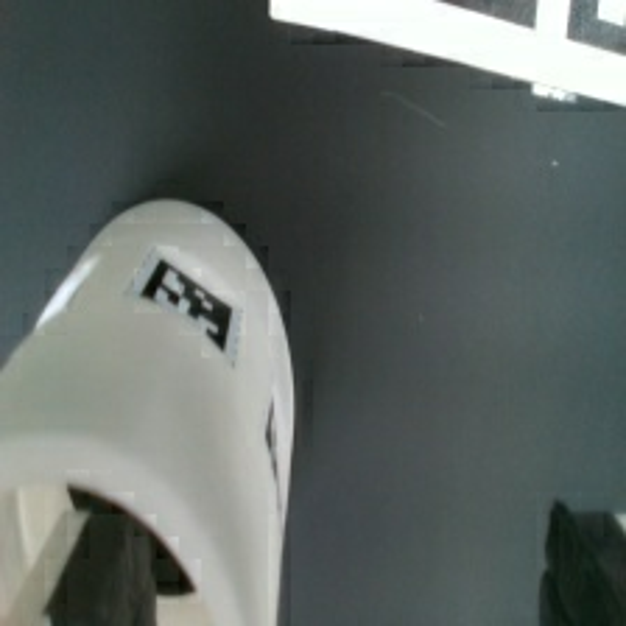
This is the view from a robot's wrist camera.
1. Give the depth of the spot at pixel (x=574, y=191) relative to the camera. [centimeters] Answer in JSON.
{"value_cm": 17.8}
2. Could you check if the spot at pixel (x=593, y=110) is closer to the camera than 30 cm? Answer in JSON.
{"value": true}
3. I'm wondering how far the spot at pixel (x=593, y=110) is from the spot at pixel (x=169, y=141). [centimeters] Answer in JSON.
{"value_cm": 16.4}
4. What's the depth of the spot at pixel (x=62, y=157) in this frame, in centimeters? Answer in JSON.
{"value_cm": 15.2}
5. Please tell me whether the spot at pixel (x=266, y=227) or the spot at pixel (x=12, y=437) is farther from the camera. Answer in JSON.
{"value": "spot at pixel (x=266, y=227)"}
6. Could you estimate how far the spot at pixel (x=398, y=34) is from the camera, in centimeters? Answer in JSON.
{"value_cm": 16.3}
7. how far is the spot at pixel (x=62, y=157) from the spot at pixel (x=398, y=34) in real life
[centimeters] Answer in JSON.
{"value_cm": 12.1}
